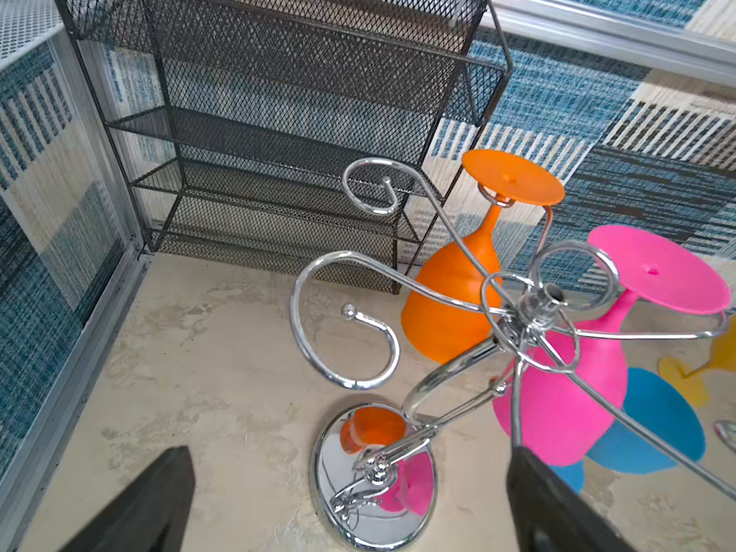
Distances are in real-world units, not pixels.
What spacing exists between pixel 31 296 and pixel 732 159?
899mm

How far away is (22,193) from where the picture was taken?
0.359 meters

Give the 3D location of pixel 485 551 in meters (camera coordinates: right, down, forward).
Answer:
(0.125, 0.277, 0.427)

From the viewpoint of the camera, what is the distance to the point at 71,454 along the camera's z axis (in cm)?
38.3

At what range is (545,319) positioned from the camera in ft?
0.627

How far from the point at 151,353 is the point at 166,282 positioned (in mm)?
104

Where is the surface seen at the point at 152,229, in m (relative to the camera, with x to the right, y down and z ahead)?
(-0.316, -0.064, 0.521)

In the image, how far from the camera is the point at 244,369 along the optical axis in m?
0.477

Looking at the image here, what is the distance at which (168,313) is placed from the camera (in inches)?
19.54

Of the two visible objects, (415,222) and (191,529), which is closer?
(191,529)

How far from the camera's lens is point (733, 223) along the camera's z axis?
61.7 centimetres

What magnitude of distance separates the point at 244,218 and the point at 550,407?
17.70 inches

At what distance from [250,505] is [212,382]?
138mm

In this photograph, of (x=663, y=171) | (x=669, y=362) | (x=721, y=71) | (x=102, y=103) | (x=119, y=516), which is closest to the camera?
(x=119, y=516)

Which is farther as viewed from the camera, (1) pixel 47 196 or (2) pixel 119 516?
(1) pixel 47 196

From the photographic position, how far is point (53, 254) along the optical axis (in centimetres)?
42.2

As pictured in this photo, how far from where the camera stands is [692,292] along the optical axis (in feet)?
0.742

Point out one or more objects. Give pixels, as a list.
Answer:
- wine glass rack (543, 302)
